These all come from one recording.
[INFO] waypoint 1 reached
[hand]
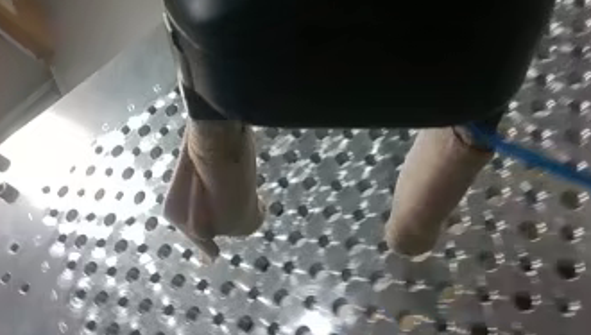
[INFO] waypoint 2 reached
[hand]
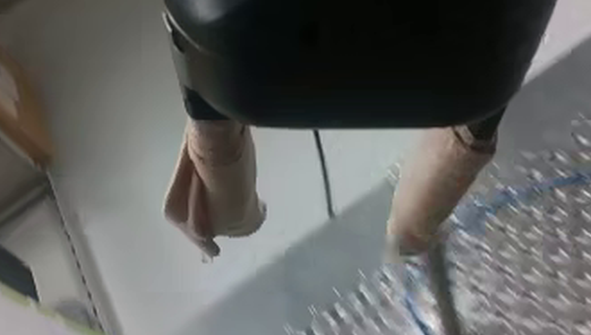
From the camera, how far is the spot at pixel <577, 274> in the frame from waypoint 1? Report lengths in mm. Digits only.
202
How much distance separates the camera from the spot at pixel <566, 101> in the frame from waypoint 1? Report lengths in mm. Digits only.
235
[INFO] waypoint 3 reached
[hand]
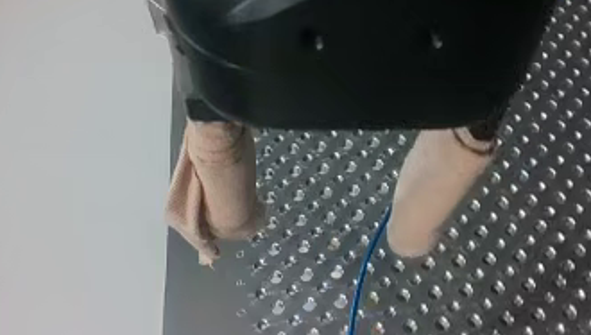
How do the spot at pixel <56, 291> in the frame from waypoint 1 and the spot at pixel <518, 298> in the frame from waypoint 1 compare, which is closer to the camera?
spot at pixel <518, 298> in the frame from waypoint 1
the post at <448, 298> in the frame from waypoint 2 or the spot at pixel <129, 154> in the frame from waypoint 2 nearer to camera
post at <448, 298> in the frame from waypoint 2
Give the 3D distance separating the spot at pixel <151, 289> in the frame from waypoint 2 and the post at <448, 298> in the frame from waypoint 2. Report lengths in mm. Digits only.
1058
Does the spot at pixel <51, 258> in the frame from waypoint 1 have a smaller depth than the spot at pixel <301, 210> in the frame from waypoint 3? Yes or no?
yes
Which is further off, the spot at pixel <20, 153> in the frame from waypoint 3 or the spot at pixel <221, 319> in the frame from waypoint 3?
spot at pixel <20, 153> in the frame from waypoint 3
